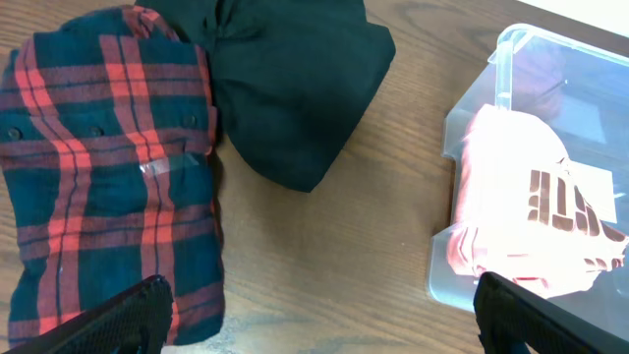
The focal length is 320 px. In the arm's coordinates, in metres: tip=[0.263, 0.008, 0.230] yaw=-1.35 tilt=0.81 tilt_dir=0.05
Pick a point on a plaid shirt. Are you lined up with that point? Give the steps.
Plaid shirt: at (108, 112)
Spot straight below the gripper: (273, 289)
Offset right in the image ~ -0.151 m
Offset up in the image ~ 0.139 m
Image right, in the arm's axes = (cos(yaw), sin(yaw)) = (cos(-1.35), sin(-1.35)) = (0.219, -0.976)
Image up, in the arm's axes = (-sin(yaw), cos(yaw)) = (0.976, 0.219)
Move = offset right * image right + offset up * image up = -0.151 * (0.219, -0.976) + 0.139 * (0.976, 0.219) = (0.103, 0.178) m
Goal = tip + move = (0.263, 0.008) + (0.103, 0.178) = (0.366, 0.186) m
Length of the move = sqrt(0.103**2 + 0.178**2) = 0.206 m
Lined up (within 0.02 m)? 0.206 >= 0.02, so no
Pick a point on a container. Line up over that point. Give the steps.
Container: at (551, 78)
Spot straight below the gripper: (273, 289)
Offset right in the image ~ 0.267 m
Offset up in the image ~ 0.205 m
Image right, in the arm's axes = (cos(yaw), sin(yaw)) = (cos(-1.35), sin(-1.35)) = (0.219, -0.976)
Image up, in the arm's axes = (-sin(yaw), cos(yaw)) = (0.976, 0.219)
Move = offset right * image right + offset up * image up = 0.267 * (0.219, -0.976) + 0.205 * (0.976, 0.219) = (0.259, -0.216) m
Goal = tip + move = (0.263, 0.008) + (0.259, -0.216) = (0.522, -0.208) m
Length of the move = sqrt(0.259**2 + (-0.216)**2) = 0.337 m
Already lined up (within 0.02 m)? 0.337 >= 0.02, so no
